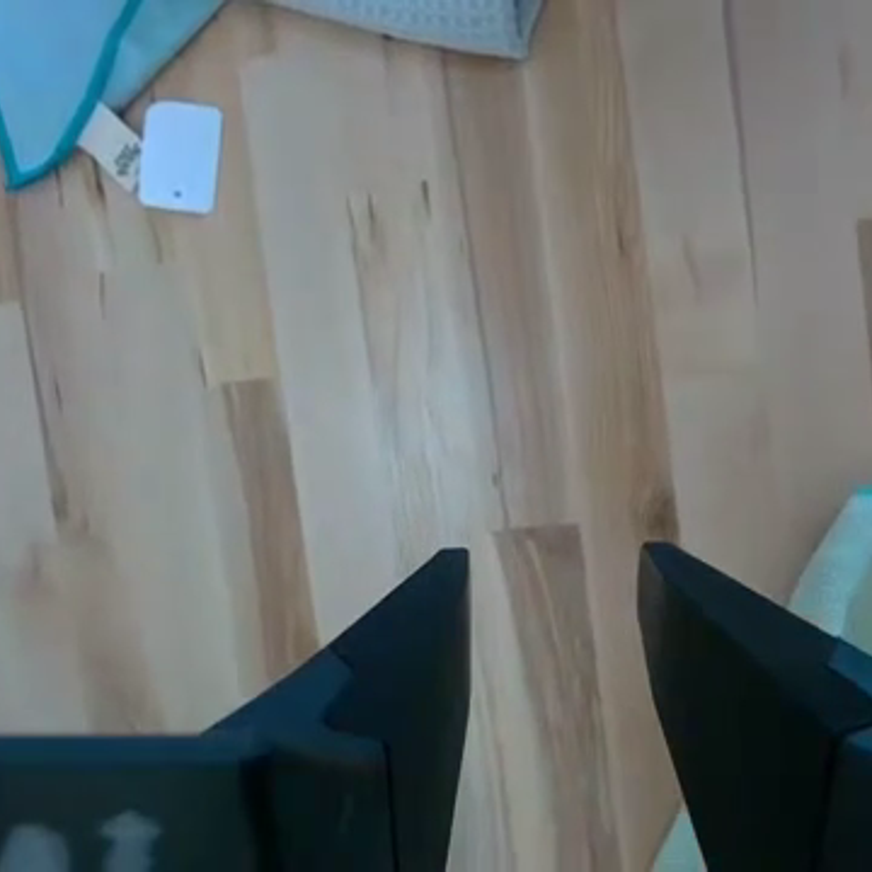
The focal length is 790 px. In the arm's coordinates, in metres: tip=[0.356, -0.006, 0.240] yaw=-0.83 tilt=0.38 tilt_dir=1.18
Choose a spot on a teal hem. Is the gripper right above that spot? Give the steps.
Teal hem: pixel (20, 178)
Going straight down, the gripper lands at: (594, 483)
Offset right in the image ≈ -0.279 m
Offset up in the image ≈ 0.150 m
Image right, in the arm's axes = (cos(yaw), sin(yaw)) = (cos(-0.83), sin(-0.83)) = (0.675, -0.738)
Image up, in the arm's axes = (-sin(yaw), cos(yaw)) = (0.738, 0.675)
Move = offset right × image right + offset up × image up = -0.279 × (0.675, -0.738) + 0.150 × (0.738, 0.675) = (-0.078, 0.307) m
Goal = tip + move = (0.356, -0.006) + (-0.078, 0.307) = (0.278, 0.301) m
Length of the move = √((-0.078)² + 0.307²) = 0.317 m
Lined up (within 0.02 m)? 0.317 ≥ 0.02, so no
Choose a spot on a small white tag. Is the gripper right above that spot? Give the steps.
Small white tag: pixel (182, 136)
Going straight down, the gripper lands at: (594, 483)
Offset right in the image ≈ -0.193 m
Offset up in the image ≈ 0.164 m
Image right, in the arm's axes = (cos(yaw), sin(yaw)) = (cos(-0.83), sin(-0.83)) = (0.675, -0.738)
Image up, in the arm's axes = (-sin(yaw), cos(yaw)) = (0.738, 0.675)
Move = offset right × image right + offset up × image up = -0.193 × (0.675, -0.738) + 0.164 × (0.738, 0.675) = (-0.009, 0.253) m
Goal = tip + move = (0.356, -0.006) + (-0.009, 0.253) = (0.347, 0.247) m
Length of the move = √((-0.009)² + 0.253²) = 0.253 m
Lined up (within 0.02 m)? 0.253 ≥ 0.02, so no
